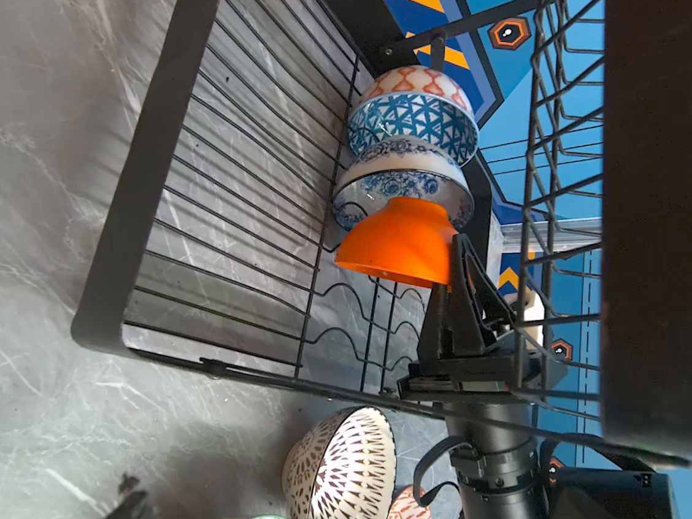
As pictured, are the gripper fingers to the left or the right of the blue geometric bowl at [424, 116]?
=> left
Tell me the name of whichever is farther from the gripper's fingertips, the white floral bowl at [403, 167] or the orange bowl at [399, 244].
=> the white floral bowl
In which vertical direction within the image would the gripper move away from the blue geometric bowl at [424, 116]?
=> down
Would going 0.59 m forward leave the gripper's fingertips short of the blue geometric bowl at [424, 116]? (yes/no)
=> no
